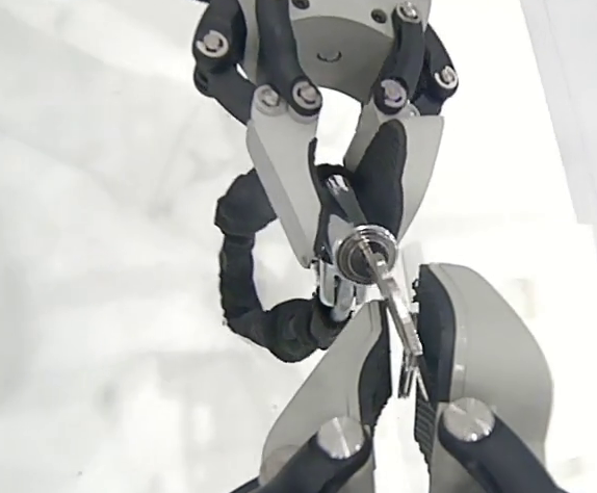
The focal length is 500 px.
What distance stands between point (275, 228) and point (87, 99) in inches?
7.03

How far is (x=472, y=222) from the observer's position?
49.5 cm

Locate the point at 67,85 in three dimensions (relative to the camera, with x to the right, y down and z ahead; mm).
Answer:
(-184, -127, 462)

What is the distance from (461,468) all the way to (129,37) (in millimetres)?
487

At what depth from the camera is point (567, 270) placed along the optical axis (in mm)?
476

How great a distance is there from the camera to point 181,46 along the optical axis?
48.9 centimetres

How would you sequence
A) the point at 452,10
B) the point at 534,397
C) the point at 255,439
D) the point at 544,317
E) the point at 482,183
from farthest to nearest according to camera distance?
the point at 452,10 > the point at 482,183 > the point at 544,317 > the point at 255,439 > the point at 534,397

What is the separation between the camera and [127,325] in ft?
1.393

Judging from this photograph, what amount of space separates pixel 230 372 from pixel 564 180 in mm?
411

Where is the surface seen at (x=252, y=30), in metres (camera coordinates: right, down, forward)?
(-0.015, -0.070, 0.177)

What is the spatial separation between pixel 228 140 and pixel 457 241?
22.3cm

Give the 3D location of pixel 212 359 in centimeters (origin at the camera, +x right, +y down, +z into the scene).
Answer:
(-7.2, 9.4, 42.9)

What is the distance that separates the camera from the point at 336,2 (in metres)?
0.178

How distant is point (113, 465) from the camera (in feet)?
1.309

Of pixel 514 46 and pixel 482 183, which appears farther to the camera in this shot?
pixel 514 46

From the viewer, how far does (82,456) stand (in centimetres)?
39.8

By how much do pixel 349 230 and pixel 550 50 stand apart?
1593 mm

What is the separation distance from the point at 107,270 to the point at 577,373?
1.437 ft

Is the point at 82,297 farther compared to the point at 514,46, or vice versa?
the point at 514,46

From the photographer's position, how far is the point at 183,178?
0.459 m

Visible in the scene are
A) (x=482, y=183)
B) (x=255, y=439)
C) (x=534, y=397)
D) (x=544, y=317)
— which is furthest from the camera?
(x=482, y=183)

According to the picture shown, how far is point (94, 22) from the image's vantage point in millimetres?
479

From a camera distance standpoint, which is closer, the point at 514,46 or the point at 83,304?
the point at 83,304
